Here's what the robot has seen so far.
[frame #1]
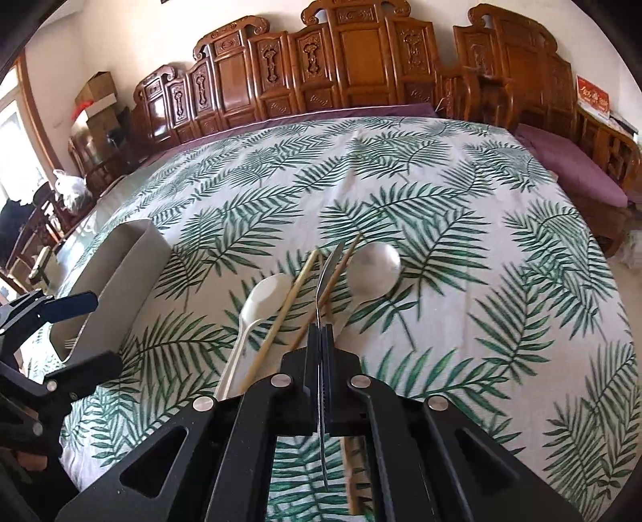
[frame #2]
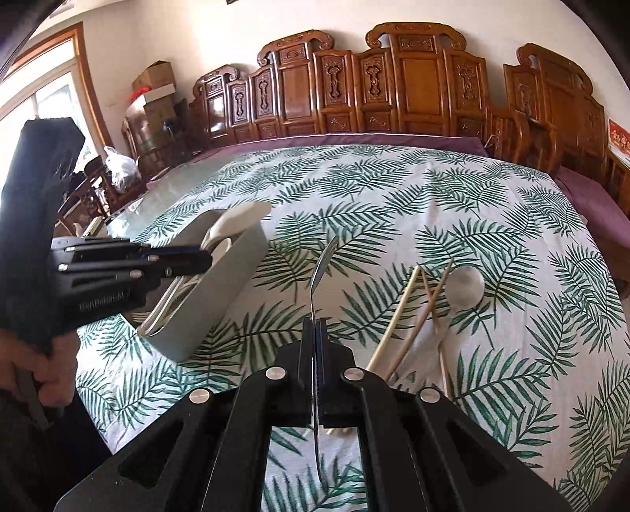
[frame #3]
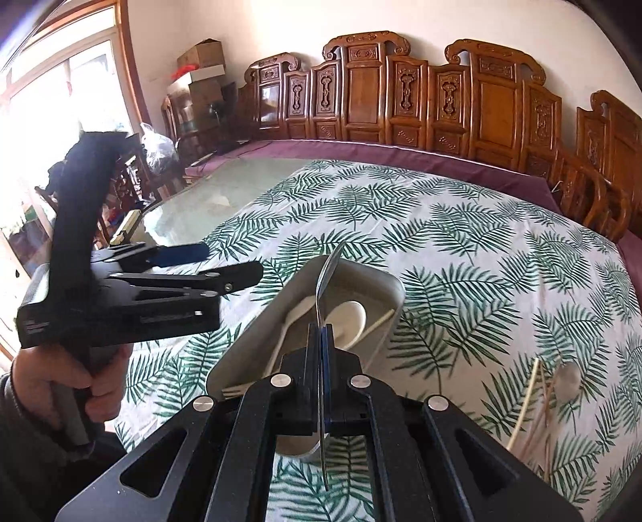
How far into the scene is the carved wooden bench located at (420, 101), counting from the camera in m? 0.922 metres
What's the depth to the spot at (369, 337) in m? 0.261 metres
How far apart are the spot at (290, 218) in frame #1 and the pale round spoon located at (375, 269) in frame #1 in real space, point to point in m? 0.124 metres
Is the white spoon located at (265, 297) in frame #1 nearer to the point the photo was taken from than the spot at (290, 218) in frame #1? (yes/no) yes
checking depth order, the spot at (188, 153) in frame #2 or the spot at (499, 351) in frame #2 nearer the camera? the spot at (499, 351) in frame #2
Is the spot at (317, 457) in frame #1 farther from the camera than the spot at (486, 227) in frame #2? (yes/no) no
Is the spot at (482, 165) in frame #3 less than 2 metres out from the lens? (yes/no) yes
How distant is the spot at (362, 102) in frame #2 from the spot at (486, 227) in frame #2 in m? 1.084 metres
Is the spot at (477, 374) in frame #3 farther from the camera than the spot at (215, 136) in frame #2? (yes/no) no
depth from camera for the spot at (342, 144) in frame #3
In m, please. 1.177 metres
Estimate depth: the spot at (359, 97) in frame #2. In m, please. 1.018 metres
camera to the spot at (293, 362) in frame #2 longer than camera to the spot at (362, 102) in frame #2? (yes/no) no
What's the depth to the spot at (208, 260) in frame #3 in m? 0.414 metres
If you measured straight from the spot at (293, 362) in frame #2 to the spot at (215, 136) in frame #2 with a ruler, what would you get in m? 1.940 metres
